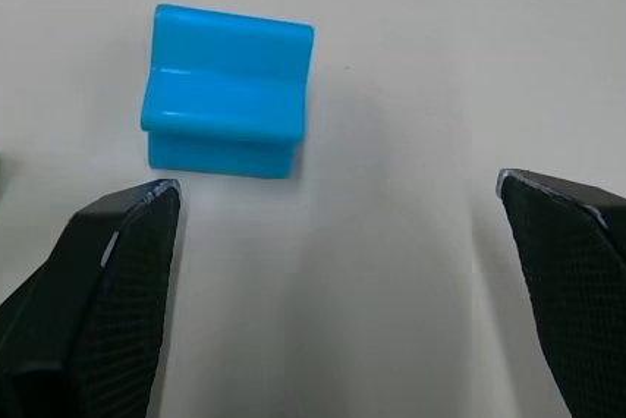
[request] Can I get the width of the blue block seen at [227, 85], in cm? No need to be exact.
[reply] It's about 3 cm across.
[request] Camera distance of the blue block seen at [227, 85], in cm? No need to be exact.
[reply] It's about 11 cm away.
